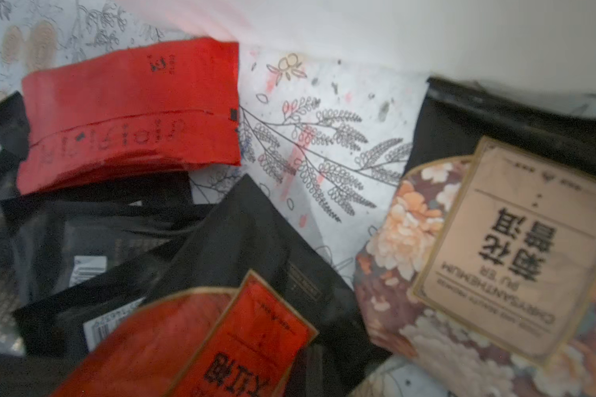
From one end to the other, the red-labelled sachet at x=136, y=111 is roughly 96mm.
